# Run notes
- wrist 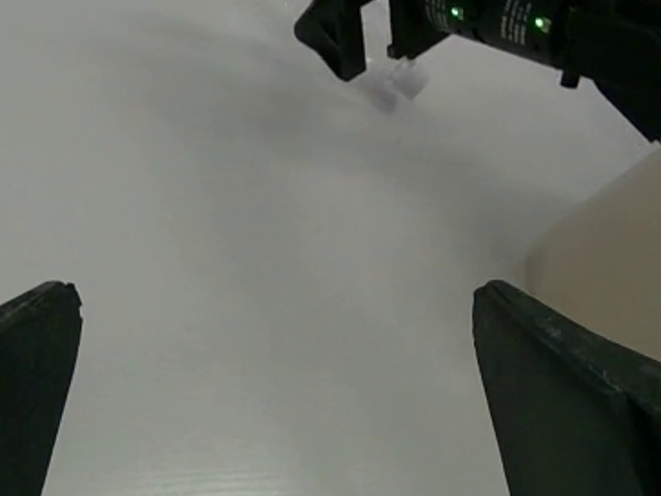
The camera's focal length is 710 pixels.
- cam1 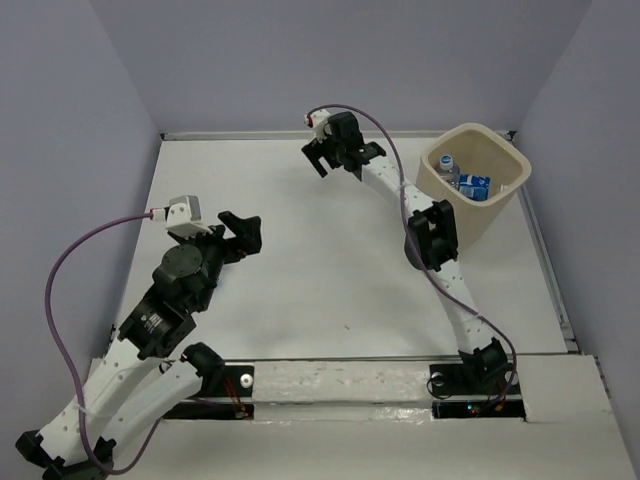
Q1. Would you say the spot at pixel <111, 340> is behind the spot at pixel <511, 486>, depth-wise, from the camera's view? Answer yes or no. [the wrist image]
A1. Yes.

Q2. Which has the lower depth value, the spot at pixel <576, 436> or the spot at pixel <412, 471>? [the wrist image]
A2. spot at pixel <576, 436>

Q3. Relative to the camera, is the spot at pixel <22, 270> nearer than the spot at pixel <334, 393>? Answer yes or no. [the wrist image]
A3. Yes.

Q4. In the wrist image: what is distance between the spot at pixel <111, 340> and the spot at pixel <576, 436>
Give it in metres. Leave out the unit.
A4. 0.37

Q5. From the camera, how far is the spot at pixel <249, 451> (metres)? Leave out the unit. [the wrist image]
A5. 0.44

